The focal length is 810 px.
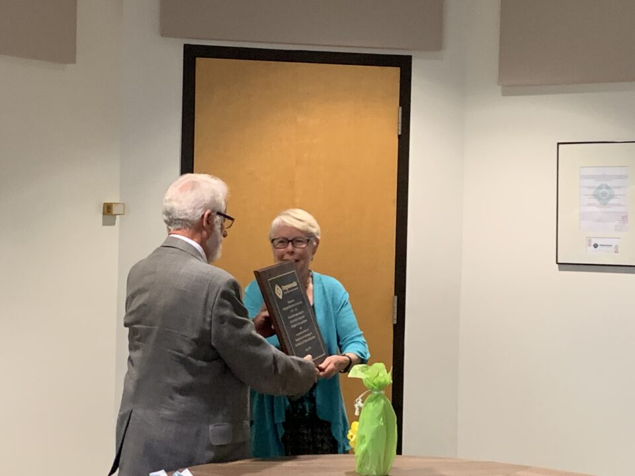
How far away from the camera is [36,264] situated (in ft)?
11.7

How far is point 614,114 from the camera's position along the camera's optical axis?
373 cm

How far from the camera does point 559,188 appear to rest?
381cm

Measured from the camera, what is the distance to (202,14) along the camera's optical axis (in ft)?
12.5

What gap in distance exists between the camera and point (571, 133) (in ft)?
12.5

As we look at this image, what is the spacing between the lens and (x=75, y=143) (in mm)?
3679

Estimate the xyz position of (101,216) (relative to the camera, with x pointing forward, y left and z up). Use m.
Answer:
(3.77, 1.01, 0.10)

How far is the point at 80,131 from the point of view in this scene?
369 centimetres

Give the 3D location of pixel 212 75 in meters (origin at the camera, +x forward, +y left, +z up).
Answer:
(3.84, 0.50, 0.78)

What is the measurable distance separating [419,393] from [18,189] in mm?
2103

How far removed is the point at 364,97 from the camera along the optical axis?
3923 mm

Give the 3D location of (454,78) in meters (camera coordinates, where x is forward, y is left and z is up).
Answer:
(4.01, -0.68, 0.80)

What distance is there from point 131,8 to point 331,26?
95 centimetres

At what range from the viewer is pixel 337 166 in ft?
12.9

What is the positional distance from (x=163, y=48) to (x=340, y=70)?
0.86 meters

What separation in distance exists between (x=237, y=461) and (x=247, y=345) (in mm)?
349

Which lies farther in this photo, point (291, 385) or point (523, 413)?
point (523, 413)

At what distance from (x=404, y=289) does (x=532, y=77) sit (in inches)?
46.8

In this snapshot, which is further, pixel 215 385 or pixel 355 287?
pixel 355 287

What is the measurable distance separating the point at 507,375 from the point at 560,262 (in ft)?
2.00

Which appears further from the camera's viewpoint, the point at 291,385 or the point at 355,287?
the point at 355,287
